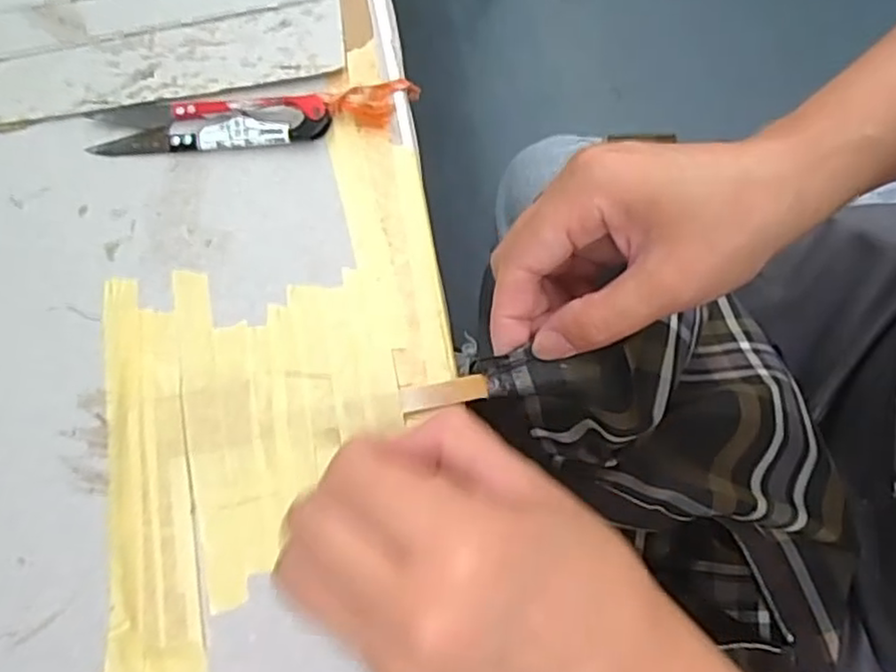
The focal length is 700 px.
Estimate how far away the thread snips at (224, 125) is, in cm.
30.4
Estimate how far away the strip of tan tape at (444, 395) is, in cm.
27.2
